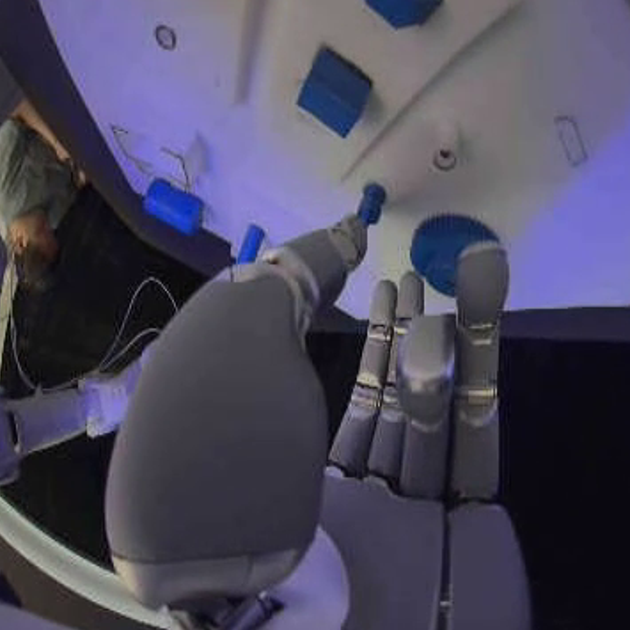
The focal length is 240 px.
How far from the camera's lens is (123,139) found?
0.135m

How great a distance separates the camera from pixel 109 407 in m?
0.383

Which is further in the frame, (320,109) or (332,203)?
(332,203)

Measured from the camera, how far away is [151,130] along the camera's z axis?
12.8cm

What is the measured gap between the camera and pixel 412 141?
97 millimetres

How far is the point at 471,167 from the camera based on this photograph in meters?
0.091

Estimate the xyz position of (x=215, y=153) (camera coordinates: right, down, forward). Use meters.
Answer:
(-0.073, -0.097, 0.156)

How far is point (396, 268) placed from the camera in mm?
208

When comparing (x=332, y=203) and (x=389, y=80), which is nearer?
(x=389, y=80)

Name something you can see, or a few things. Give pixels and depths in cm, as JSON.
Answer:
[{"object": "gear", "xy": [448, 249], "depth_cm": 12.8}, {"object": "small blue peg", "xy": [370, 196], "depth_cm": 13.2}]

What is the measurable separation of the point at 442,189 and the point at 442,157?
0.122ft

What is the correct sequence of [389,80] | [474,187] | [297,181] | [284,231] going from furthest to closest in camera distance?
[284,231]
[297,181]
[474,187]
[389,80]

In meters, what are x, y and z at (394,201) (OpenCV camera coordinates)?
(0.049, -0.056, 0.138)

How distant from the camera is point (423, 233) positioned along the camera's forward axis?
0.459 feet

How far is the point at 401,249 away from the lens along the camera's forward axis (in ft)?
0.590

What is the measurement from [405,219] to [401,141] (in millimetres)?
54

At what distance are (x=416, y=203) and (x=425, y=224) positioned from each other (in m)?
0.014

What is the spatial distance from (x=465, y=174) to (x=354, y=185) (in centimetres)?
6.6
